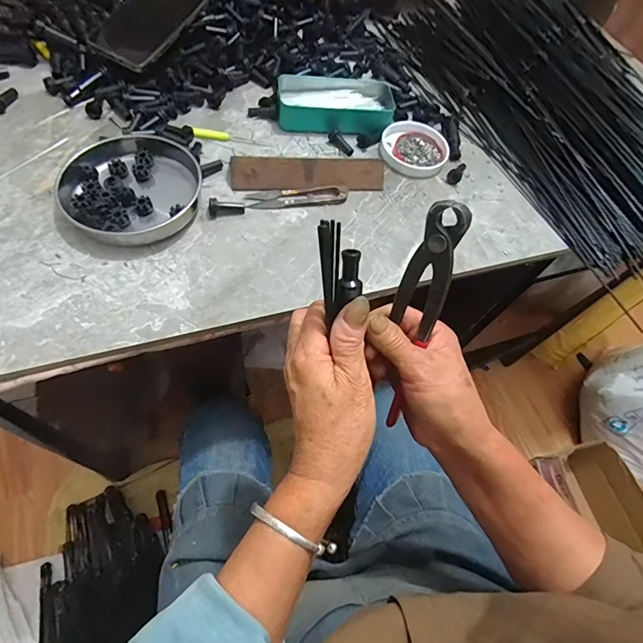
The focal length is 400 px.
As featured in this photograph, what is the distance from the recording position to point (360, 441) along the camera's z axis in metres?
0.256

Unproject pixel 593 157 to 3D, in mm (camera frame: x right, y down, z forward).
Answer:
(358, -216, 532)

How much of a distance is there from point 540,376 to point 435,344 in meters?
1.251

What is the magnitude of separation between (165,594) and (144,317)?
316 mm

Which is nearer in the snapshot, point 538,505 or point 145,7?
point 538,505

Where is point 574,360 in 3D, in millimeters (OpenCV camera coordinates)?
(874, 133, 1391)

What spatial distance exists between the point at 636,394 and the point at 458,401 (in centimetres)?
107.6

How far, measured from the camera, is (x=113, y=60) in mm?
505

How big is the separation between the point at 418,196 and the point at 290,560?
0.425m

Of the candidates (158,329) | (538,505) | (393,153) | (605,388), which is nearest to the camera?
(538,505)

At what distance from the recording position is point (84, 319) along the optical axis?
0.367 meters

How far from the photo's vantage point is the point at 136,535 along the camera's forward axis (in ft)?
2.823

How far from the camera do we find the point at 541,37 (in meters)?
0.598

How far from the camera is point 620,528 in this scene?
1137 mm

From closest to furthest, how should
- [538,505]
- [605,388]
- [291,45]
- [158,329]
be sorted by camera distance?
[538,505] < [158,329] < [291,45] < [605,388]

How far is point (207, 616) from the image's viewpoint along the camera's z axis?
226 mm

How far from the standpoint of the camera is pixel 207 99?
538 millimetres

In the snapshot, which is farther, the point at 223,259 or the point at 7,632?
the point at 7,632

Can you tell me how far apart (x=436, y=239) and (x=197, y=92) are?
44.7 centimetres

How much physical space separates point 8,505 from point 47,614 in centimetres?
28.2

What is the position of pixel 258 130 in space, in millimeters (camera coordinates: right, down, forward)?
(-84, -253, 534)

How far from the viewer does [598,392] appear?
1.124 meters

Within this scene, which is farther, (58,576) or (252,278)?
(58,576)
